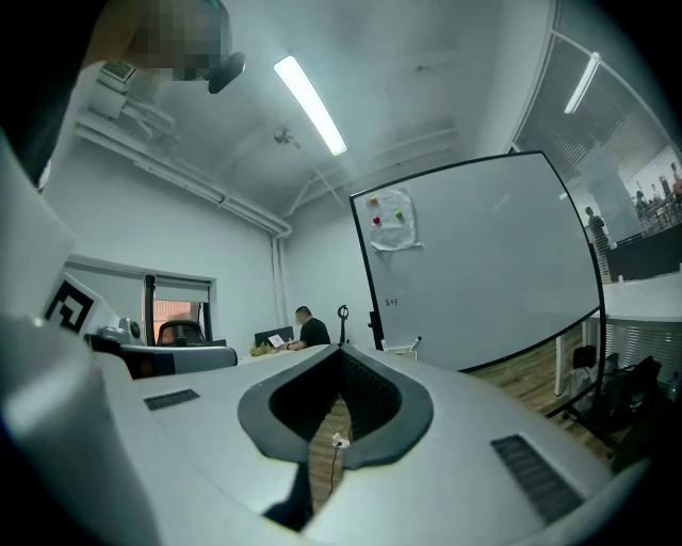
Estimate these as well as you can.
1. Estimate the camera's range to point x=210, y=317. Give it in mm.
1798 mm.
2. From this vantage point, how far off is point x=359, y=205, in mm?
729 mm.
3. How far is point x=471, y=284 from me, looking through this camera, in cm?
51.7 cm.
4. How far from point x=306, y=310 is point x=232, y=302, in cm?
111.1 cm.
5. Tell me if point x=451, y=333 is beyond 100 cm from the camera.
No.
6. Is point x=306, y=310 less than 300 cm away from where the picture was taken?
Yes.
